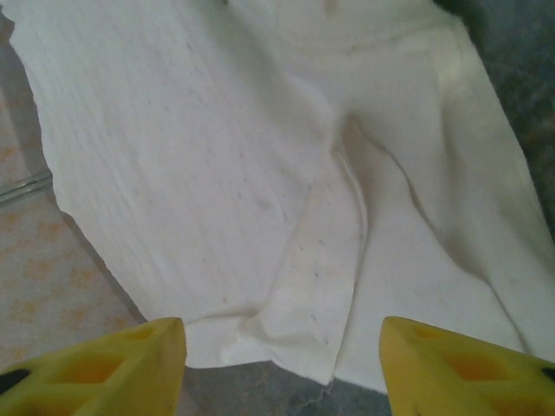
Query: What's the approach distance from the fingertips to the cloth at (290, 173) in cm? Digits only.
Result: 9.4
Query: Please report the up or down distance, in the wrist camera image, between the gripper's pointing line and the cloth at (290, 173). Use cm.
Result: 1.1 up
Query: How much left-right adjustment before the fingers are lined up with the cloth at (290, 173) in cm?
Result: 0.4 to the right
